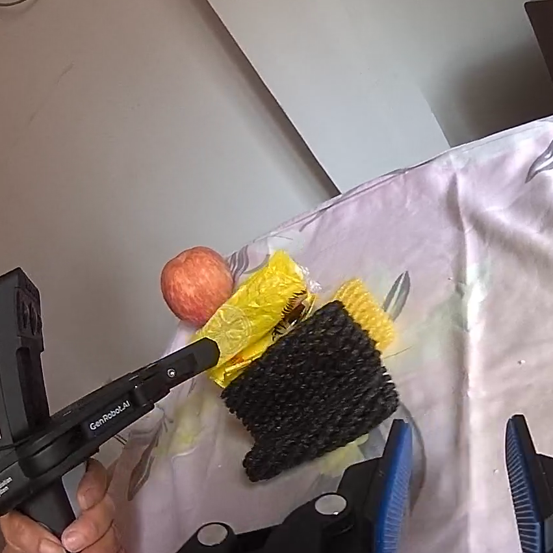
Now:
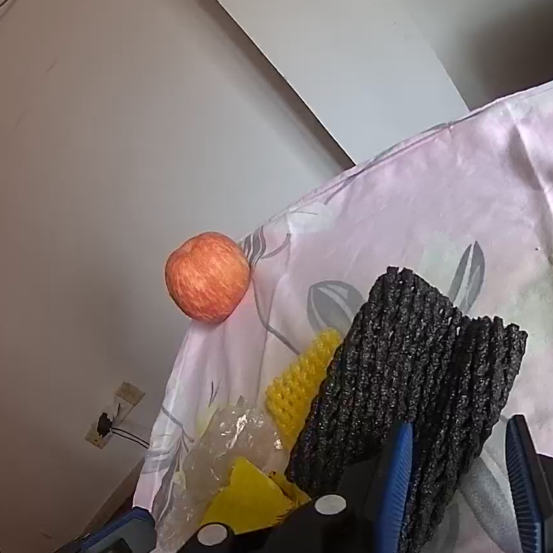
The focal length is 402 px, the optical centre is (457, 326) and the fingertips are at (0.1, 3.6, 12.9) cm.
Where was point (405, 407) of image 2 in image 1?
[331, 397]
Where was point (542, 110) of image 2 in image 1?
[478, 161]
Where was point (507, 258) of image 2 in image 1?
[426, 285]
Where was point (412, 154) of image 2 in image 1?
[373, 194]
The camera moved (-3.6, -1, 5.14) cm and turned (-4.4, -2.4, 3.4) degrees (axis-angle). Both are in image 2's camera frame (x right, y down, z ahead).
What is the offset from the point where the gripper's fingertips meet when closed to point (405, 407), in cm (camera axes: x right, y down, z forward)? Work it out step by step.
In image 1: (331, 397)
Lens distortion: too large to triangulate
Estimated depth ≈ 14.2 cm
Right of the camera = (x - centre x) * depth / focal length = (405 - 457) * 14.2 / 402 = -1.8 cm
Down from the camera = (y - centre y) * depth / focal length = (407 - 326) * 14.2 / 402 = 2.9 cm
From the fingertips = (right, down, depth) - fingertips = (-1.8, 2.9, 14.2) - (0.1, 3.6, 12.9) = (-1.9, -0.7, 1.3) cm
Would closing now pinch that exact spot? maybe
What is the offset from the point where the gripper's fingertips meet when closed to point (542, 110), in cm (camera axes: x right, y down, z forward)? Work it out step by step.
In image 1: (478, 161)
Lens distortion: too large to triangulate
Estimated depth ≈ 23.5 cm
Right of the camera ≈ 5.7 cm
Down from the camera ≈ -14.4 cm
From the fingertips = (right, down, depth) - fingertips = (5.7, -14.4, 23.5) - (0.1, 3.6, 12.9) = (5.6, -18.0, 10.6) cm
Would closing now pinch that exact spot? no
